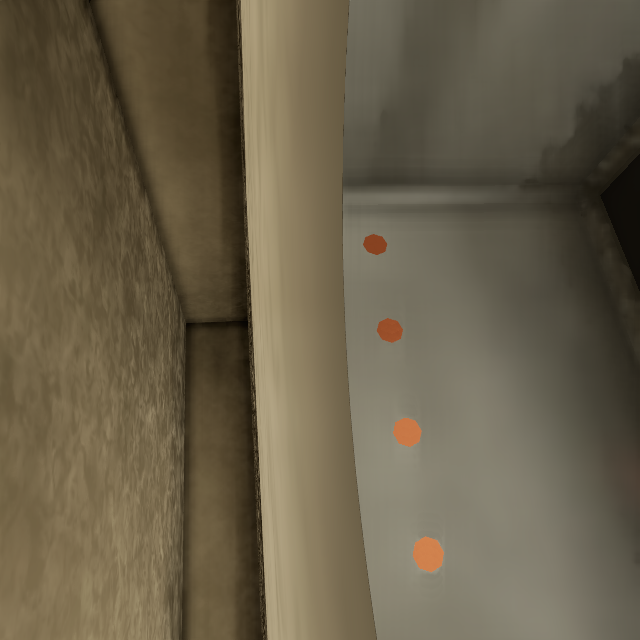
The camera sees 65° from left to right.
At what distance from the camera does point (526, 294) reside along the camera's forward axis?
0.398m

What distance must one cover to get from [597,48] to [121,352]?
28.12 inches

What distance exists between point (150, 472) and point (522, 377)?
2.665 ft

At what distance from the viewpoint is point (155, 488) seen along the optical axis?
1.018 m

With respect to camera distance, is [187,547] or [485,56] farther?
[187,547]

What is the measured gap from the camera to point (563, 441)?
0.350 metres

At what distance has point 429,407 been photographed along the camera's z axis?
349mm

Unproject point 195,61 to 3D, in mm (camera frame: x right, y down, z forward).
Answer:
(-196, -407, 794)

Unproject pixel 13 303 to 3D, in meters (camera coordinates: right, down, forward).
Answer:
(-0.262, -0.014, 0.431)

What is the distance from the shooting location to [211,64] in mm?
802

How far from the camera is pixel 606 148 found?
0.401 metres

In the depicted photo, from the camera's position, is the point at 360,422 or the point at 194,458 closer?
the point at 360,422

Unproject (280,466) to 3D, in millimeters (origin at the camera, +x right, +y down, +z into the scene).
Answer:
(-6, 21, 71)

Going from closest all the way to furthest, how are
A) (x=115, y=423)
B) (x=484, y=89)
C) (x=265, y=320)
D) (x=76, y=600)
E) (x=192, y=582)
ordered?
(x=265, y=320), (x=484, y=89), (x=76, y=600), (x=115, y=423), (x=192, y=582)

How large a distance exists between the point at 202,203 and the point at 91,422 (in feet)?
2.018

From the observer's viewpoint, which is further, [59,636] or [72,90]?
[72,90]

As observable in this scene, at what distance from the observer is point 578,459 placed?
0.345 m

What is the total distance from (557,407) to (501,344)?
58mm

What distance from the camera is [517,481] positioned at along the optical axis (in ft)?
1.096

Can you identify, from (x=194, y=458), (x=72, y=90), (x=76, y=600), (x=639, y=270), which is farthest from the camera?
(x=194, y=458)

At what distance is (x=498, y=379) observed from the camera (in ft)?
1.194

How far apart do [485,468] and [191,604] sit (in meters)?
1.250

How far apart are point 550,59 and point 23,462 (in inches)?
20.03
